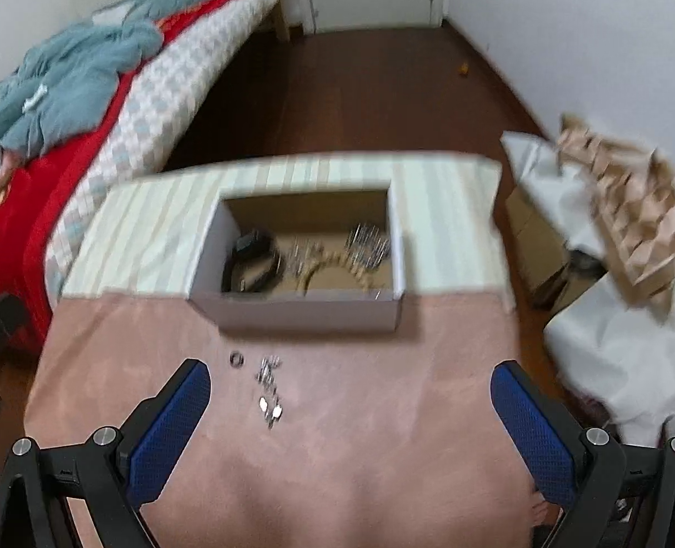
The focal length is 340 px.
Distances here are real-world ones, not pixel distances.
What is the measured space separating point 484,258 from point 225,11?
1.340 metres

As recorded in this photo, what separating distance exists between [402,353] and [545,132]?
1.139 meters

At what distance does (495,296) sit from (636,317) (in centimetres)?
48.5

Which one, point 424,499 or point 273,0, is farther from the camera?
point 273,0

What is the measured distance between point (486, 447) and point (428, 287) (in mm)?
164

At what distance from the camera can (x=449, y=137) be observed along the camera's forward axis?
1.135 meters

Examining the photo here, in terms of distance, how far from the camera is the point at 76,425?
0.920ft

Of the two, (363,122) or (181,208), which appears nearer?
(181,208)

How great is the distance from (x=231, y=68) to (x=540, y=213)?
1.844m

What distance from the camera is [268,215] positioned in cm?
35.9

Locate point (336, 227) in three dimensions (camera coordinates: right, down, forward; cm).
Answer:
(-0.1, -5.0, 36.9)

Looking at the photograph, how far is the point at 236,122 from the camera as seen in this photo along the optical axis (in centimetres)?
132.8

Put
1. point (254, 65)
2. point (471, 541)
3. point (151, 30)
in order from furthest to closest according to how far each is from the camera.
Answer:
1. point (254, 65)
2. point (151, 30)
3. point (471, 541)

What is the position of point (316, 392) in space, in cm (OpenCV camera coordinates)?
(-1.9, 10.4, 29.0)

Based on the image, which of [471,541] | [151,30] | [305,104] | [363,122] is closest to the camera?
[471,541]

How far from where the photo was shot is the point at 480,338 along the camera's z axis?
29.6 centimetres

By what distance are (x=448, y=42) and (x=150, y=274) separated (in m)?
2.079

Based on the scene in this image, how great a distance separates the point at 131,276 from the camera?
380mm

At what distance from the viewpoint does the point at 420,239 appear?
362 millimetres

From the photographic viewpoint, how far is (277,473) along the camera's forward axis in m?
0.254

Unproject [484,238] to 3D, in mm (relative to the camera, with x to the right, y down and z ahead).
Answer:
(163, -39, 356)

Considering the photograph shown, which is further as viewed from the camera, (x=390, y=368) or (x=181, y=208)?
(x=181, y=208)

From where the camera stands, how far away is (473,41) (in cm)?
145.0
